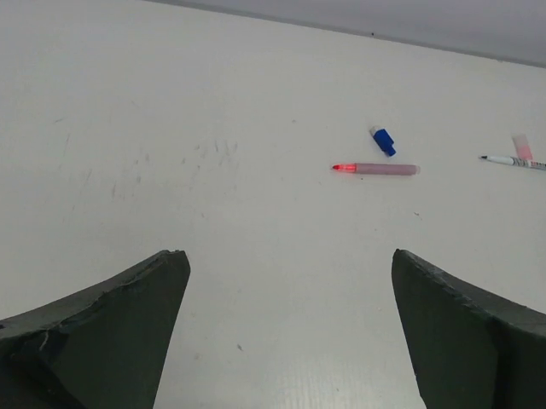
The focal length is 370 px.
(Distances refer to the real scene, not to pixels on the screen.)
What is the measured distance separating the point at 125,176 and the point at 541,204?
0.485 m

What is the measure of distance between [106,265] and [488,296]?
0.306 metres

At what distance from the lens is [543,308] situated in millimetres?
376

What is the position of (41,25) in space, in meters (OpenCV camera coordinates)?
(-0.266, -0.205, 0.436)

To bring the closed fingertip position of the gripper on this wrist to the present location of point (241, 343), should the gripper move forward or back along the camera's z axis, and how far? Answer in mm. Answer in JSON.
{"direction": "forward", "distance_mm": 163}

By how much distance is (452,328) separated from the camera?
0.295 ft

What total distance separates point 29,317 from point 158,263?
0.148ft

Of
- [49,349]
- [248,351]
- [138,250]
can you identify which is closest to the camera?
[49,349]

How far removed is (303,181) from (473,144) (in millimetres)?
245

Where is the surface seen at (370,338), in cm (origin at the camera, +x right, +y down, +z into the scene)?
(8.9, 12.2, 33.2)

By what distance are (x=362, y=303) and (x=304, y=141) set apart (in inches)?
7.46

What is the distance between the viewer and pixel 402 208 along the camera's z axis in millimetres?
403

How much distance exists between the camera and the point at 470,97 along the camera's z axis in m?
0.509

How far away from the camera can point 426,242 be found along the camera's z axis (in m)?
0.389

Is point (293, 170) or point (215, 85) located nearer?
point (293, 170)

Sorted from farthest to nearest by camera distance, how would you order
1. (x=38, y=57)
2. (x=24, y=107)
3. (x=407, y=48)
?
(x=407, y=48) > (x=38, y=57) > (x=24, y=107)

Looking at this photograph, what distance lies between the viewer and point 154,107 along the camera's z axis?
1.341ft

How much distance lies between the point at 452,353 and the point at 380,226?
30.7cm

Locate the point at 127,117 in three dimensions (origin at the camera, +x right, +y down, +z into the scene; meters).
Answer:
(-0.153, -0.092, 0.397)

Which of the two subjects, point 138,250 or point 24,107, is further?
point 24,107

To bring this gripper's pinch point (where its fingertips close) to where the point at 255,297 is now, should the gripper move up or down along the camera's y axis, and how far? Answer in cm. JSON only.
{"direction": "down", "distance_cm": 6.4}

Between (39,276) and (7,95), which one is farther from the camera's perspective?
(7,95)

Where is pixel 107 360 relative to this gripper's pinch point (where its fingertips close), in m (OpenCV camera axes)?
(-0.045, 0.017, -0.059)

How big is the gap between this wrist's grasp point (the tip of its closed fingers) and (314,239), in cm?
22.3

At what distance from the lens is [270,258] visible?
35.2 cm

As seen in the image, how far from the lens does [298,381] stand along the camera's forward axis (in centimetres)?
30.6

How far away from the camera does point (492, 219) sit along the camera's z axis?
1.373 ft
